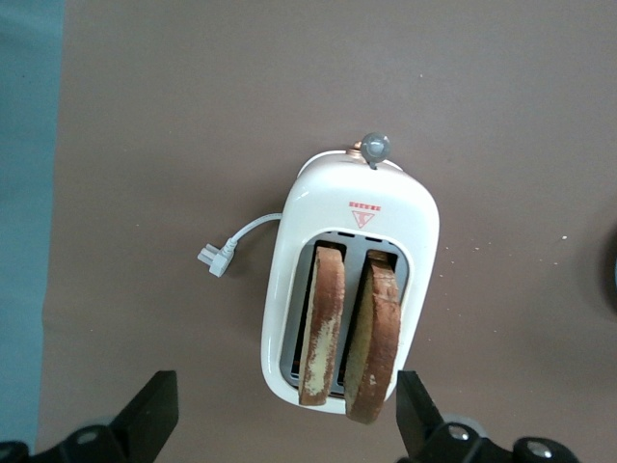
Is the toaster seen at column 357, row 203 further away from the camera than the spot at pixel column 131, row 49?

No

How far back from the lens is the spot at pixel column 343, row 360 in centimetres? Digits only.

32.2

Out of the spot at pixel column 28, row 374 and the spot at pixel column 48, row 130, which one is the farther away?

spot at pixel column 28, row 374

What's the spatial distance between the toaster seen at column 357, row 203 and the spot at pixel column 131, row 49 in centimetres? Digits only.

32.3

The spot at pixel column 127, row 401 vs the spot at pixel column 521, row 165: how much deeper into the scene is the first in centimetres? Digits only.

11.6

